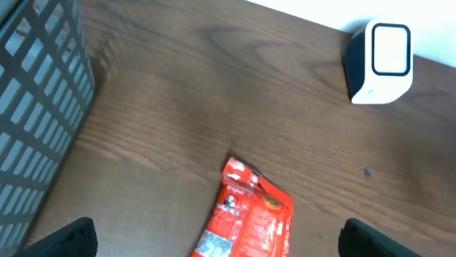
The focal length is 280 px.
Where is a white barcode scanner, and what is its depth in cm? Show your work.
Position in the image: (379, 51)
Opposite edges: (378, 20), (378, 103)
Apparent size = 103 − 20 = 83 px
Real size ≈ 13.9 cm
Distance = focal length × real size ÷ apparent size = 280 × 13.9 ÷ 83 = 46.9 cm
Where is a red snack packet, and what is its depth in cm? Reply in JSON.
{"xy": [240, 256], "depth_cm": 36.2}
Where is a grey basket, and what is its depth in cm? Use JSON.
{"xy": [17, 83], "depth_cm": 20.2}
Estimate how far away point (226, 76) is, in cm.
47.7
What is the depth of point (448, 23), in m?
0.478
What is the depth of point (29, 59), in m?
0.208
